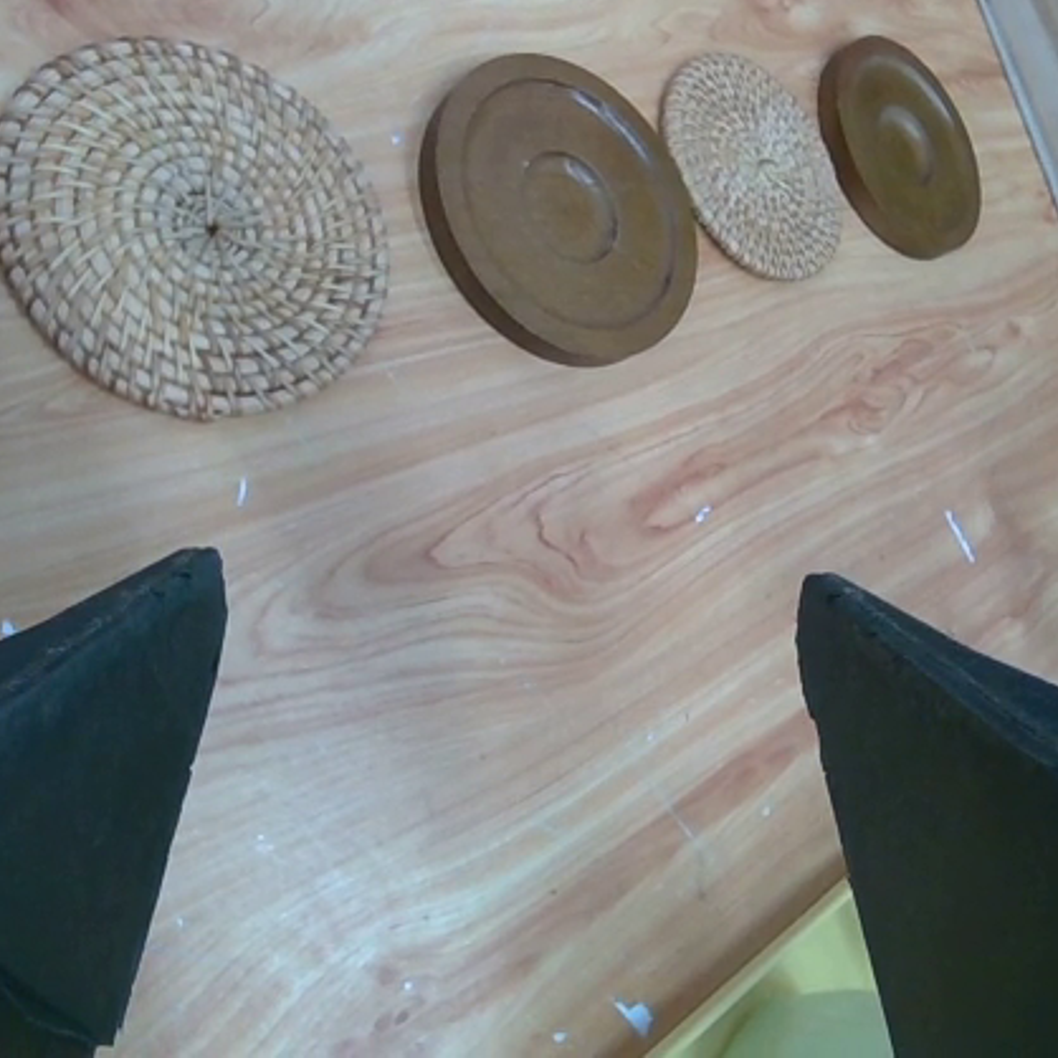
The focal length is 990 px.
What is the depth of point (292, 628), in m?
0.26
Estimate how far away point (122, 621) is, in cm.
11.3
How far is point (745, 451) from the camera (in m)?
0.37
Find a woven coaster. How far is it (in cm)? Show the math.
Pixel: (188, 241)
Edge pixels: (32, 75), (333, 376)
Span in the image = √((333 - 32)² + (376 - 75)²) = 426 px
Actual span ≈ 10.6 cm
Distance from the camera = focal length × actual span / span in the image = 990 × 10.6 / 426 = 24.6 cm
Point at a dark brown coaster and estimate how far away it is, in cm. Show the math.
Pixel: (892, 127)
Edge pixels: (848, 47), (949, 248)
Span in the image = √((949 - 848)² + (248 - 47)²) = 225 px
Actual span ≈ 10.6 cm
Distance from the camera = focal length × actual span / span in the image = 990 × 10.6 / 225 = 46.6 cm
